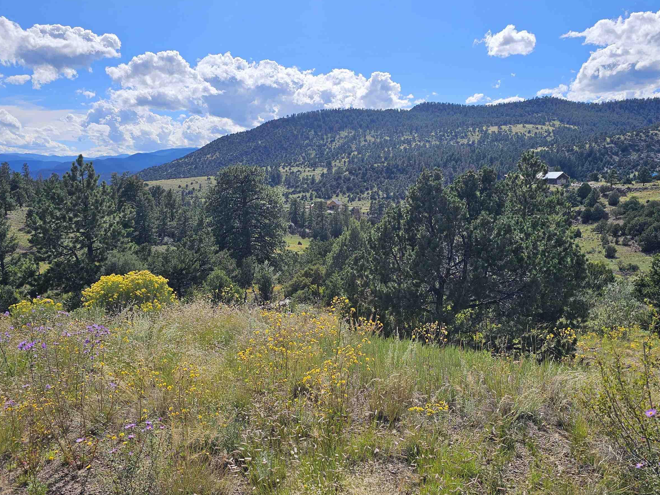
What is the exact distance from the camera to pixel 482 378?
4.33 m

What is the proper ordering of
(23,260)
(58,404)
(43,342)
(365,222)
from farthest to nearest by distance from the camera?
(365,222)
(23,260)
(43,342)
(58,404)

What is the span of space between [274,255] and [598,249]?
46577mm

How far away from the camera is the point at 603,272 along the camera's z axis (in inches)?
1289

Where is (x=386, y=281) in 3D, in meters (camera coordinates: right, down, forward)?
(2.26, 1.36, 14.46)

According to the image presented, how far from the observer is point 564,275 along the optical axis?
41.8 feet

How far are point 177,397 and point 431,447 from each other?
268 centimetres

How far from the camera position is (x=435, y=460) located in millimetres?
3167

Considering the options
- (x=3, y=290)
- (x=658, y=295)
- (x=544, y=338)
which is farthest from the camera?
(x=3, y=290)

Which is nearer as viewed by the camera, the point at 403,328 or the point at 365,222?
the point at 403,328

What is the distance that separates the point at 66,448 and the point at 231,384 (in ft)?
4.91

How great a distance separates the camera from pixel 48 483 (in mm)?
3115

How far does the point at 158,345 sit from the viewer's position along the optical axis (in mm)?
5482

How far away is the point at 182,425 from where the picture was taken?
350cm

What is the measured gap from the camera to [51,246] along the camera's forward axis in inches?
1460

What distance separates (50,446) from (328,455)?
250cm

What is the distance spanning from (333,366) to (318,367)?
276 millimetres

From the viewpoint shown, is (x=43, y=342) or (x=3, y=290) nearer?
(x=43, y=342)

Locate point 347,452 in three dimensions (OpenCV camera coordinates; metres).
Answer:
(0.17, 1.86, 3.30)

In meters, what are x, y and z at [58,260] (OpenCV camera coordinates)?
(-24.99, 1.37, 37.53)

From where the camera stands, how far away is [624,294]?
2632cm

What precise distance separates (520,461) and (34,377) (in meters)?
5.07

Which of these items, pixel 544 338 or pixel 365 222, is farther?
pixel 365 222
